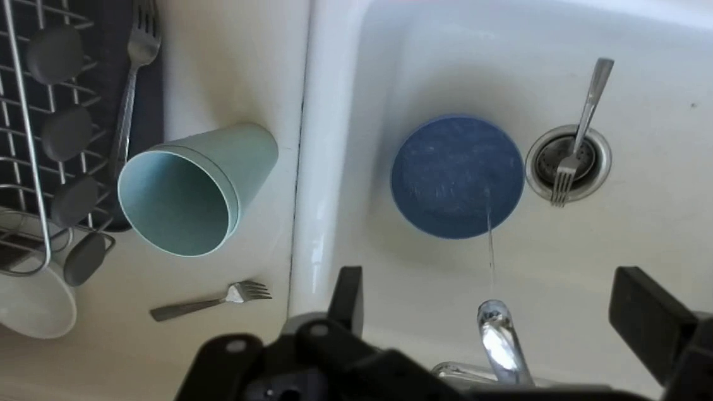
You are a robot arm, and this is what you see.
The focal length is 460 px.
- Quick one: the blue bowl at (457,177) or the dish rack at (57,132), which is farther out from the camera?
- The blue bowl
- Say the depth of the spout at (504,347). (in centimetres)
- ~37.9 cm
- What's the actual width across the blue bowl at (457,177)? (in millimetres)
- ~169 mm
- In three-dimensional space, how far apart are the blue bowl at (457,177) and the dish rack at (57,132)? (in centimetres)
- ~41.4 cm
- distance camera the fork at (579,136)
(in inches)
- ~24.3 in
